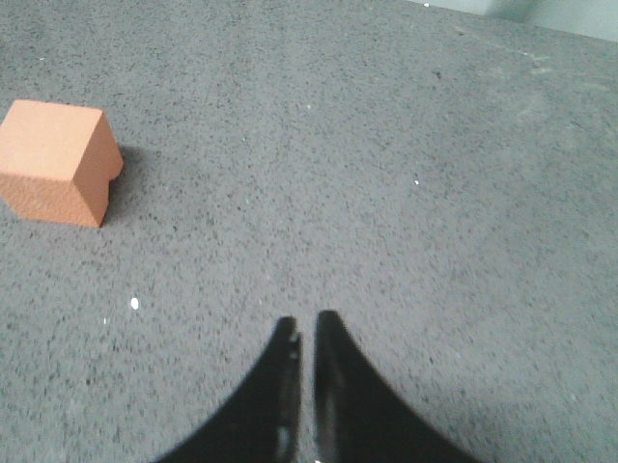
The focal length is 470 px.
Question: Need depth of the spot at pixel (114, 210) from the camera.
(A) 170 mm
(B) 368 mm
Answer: B

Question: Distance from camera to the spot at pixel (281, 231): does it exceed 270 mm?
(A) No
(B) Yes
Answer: B

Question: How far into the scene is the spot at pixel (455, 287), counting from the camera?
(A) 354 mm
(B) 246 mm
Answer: A

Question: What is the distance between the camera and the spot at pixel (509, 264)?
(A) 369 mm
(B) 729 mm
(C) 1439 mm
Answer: A

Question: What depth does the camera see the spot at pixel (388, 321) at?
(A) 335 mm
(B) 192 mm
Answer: A

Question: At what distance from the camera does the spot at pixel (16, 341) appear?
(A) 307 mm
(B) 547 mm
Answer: A

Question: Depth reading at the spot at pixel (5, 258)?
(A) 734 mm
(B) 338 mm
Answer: B

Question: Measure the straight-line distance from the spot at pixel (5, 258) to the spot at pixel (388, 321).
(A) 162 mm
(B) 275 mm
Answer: B

